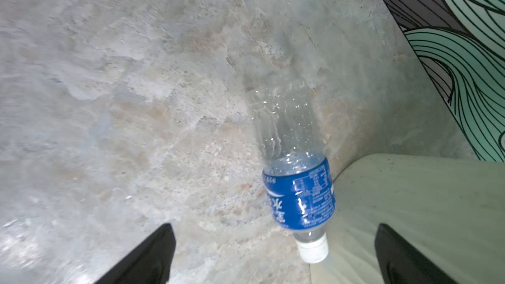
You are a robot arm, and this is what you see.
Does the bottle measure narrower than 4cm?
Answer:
No.
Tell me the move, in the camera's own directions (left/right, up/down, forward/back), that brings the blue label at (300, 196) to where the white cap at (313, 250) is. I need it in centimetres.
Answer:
Right: 1.4cm, down: 5.4cm, forward: 2.0cm.
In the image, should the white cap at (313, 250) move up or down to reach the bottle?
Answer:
Up.
